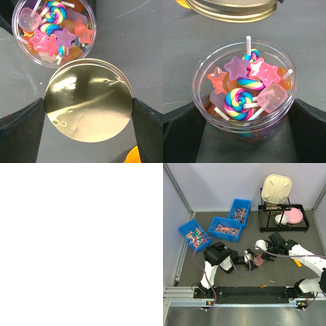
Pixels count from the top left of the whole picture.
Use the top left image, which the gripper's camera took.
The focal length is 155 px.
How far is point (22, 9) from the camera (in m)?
0.15
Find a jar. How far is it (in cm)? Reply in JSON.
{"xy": [53, 25], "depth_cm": 15.9}
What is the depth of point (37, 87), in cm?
23.0
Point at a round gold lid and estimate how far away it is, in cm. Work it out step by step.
Location: (88, 100)
Endpoints: (44, 100), (132, 100)
Size in the image = 132 - 44 = 88 px
True size ≈ 8.0 cm
Distance from the camera = focal length * true size / size in the image = 155 * 8.0 / 88 = 14.1 cm
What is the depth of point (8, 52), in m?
0.21
